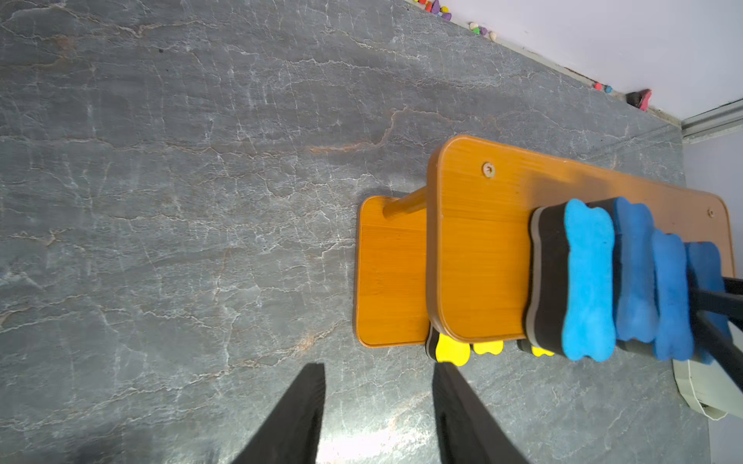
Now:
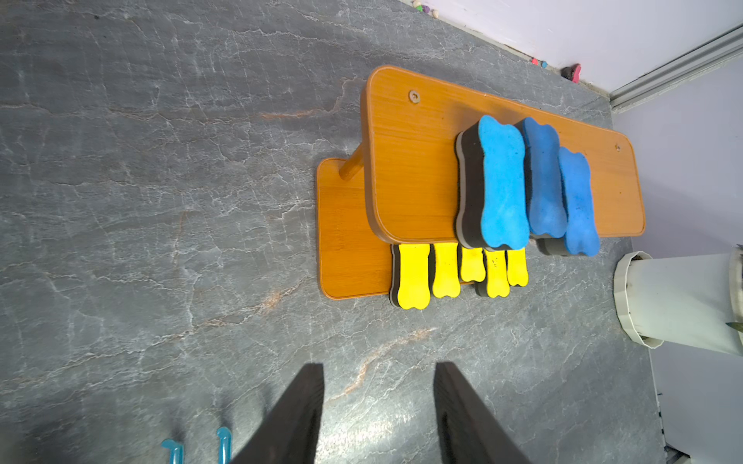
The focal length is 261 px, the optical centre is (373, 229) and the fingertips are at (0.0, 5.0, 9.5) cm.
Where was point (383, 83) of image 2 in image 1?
[456, 156]
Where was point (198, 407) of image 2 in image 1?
[228, 450]
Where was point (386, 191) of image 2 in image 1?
[451, 284]
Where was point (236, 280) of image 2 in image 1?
[273, 321]
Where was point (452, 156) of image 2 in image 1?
[526, 236]
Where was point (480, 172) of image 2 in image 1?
[563, 269]
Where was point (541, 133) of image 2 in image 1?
[634, 215]
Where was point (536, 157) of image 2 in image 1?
[628, 246]
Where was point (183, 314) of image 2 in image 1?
[220, 353]
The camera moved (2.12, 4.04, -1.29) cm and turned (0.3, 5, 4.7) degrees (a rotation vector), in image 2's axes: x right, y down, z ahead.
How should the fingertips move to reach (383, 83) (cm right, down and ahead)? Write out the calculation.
In image 1: (456, 156)
Lens distortion: small, but non-square pixels can throw off triangulation
Depth ≈ 14.6 cm
Right of the camera ≈ 0.5 cm
Down from the camera ≈ -7.6 cm
From the fingertips = (right, down, depth) − fingertips = (0.5, -7.6, 14.6) − (0.0, 5.0, 9.5) = (0.5, -12.6, 5.1) cm
Between the fingers? no
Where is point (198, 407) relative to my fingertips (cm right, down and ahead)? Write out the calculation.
In image 1: (228, 450)
Lens distortion: small
Without the rotation = (228, 450) rotated by (-0.3, -5, -4.7) degrees = (216, 477)
Shift in y = 477 − 407 = 70 px
Pixels from centre = 477 − 229 = 248 px
Depth = (focal length × move down − pixels from centre × move ahead) ÷ shift = (261 × 4.04 − 248 × (-1.29)) ÷ 70 = (1054.44 − (-319.92)) ÷ 70 = 1374.36 ÷ 70 = 19.6 cm
Right of the camera ≈ -13.2 cm
Down from the camera ≈ 12.6 cm
From the fingertips = (right, down, depth) − fingertips = (-13.2, 12.6, 19.6) − (0.0, 5.0, 9.5) = (-13.2, 7.6, 10.1) cm
Between the fingers? no
